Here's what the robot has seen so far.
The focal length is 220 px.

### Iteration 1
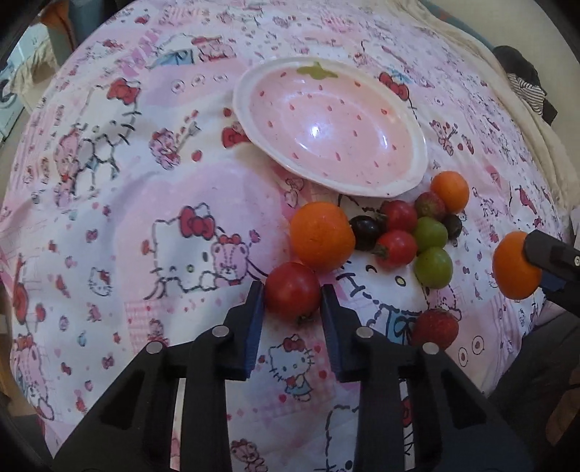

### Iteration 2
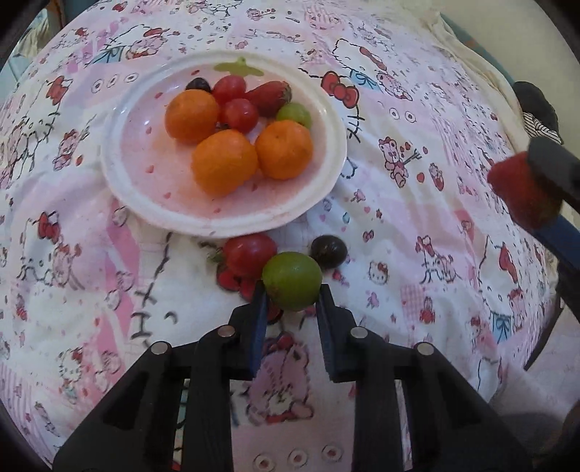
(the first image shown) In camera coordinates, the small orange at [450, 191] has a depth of 16.6 cm.
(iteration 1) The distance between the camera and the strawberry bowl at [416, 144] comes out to 19.7 cm.
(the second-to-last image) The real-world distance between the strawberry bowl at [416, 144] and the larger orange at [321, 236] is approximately 16.6 cm.
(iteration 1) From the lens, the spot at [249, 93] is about 17.4 cm away.
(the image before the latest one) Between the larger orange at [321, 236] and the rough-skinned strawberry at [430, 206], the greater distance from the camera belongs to the rough-skinned strawberry.
